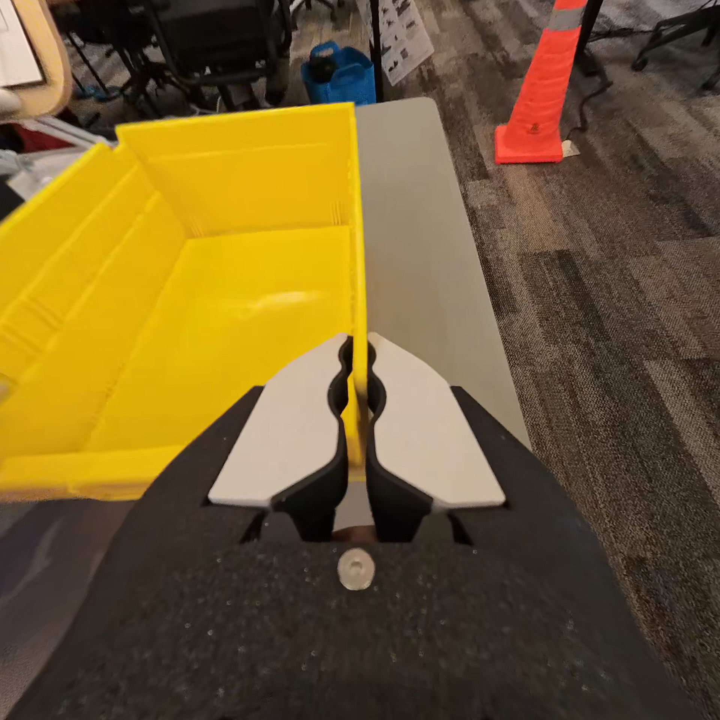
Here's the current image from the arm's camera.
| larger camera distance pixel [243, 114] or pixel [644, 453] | pixel [644, 453] |
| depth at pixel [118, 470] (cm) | 13.9 |
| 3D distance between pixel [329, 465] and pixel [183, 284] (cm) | 29.6 |
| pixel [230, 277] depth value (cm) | 29.7 |
